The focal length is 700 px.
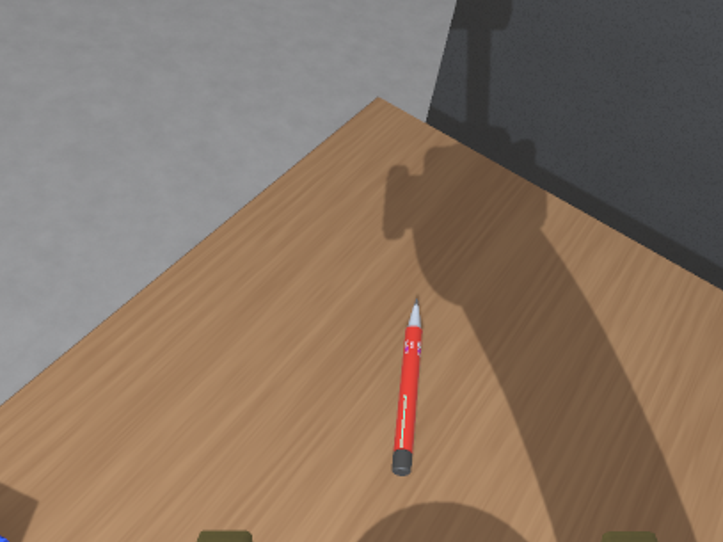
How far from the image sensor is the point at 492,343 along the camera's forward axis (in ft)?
1.470

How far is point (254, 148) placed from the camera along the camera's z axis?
1.793 m

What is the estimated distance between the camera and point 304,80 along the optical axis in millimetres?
1987

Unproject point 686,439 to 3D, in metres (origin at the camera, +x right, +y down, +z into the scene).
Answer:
(0.204, 0.106, 0.421)

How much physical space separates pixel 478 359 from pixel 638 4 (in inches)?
13.15

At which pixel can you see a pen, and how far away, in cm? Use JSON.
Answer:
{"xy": [407, 397], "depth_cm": 40.4}

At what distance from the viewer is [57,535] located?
34.8 centimetres

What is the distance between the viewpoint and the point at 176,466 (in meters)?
0.376

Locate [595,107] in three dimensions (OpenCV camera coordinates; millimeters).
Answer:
(219, -152, 633)

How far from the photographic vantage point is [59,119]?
5.788 feet

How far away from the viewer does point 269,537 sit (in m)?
0.358

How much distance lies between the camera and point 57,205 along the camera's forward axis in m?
1.601
